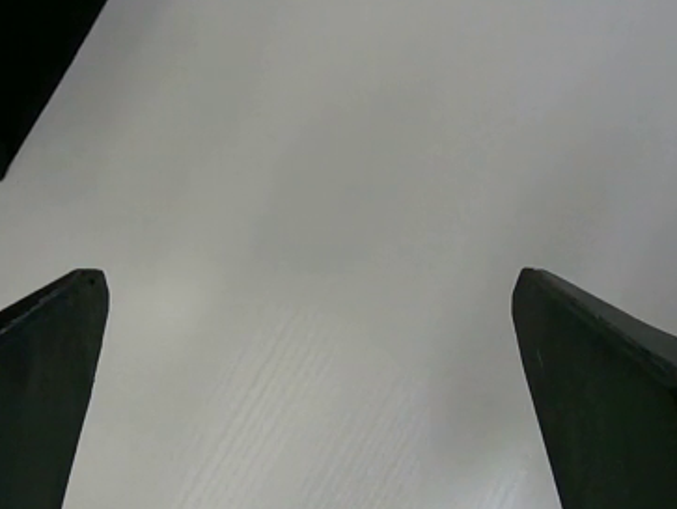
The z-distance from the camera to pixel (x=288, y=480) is 406 mm.
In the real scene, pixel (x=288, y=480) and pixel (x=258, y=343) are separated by 77 mm, point to point.
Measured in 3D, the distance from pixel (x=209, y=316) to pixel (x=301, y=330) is 61 mm.
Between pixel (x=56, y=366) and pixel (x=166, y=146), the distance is 376 mm.
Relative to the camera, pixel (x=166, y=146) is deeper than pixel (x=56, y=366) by 359 mm.
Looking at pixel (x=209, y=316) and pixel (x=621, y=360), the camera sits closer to pixel (x=621, y=360).
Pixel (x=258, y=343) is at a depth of 430 mm.
